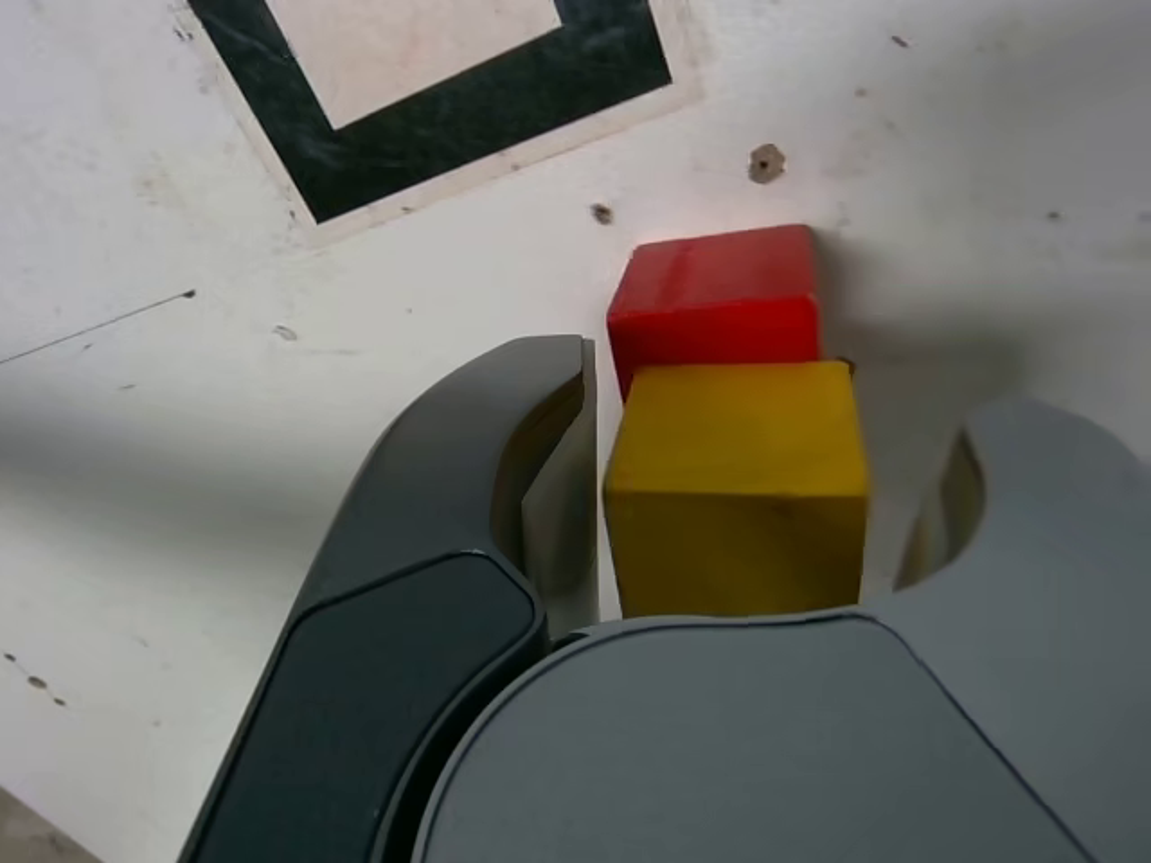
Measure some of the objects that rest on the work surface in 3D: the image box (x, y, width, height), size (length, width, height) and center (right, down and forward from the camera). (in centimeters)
- red block: [608, 225, 212, 174]; [4.0, 1.6, 4.1]; [3.0, -3.0, 15.1] cm

